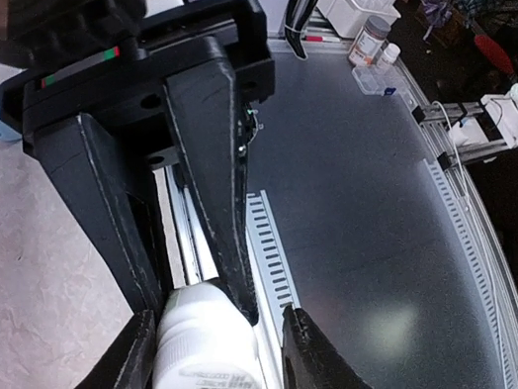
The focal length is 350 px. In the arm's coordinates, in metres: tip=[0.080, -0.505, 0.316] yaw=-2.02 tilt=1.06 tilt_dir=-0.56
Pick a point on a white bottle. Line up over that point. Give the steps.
White bottle: pixel (207, 341)
Where the gripper would land: (219, 325)
Gap right in the picture ≈ -0.007 m
Gap up in the picture ≈ -0.006 m
Picture right, in the arm's axes = (cos(yaw), sin(yaw)) = (cos(-2.02), sin(-2.02)) = (-0.434, -0.901)
Picture up, in the arm's axes = (-sin(yaw), cos(yaw)) = (0.901, -0.434)
Move = gap right × picture right + gap up × picture up = -0.007 × (-0.434, -0.901) + (-0.006) × (0.901, -0.434) = (-0.002, 0.009) m
Target = tip + move = (0.080, -0.505) + (-0.002, 0.009) = (0.078, -0.496) m
Length of the move = √((-0.002)² + 0.009²) = 0.009 m
Already lined up (within 0.02 m)? 0.009 < 0.02, so yes
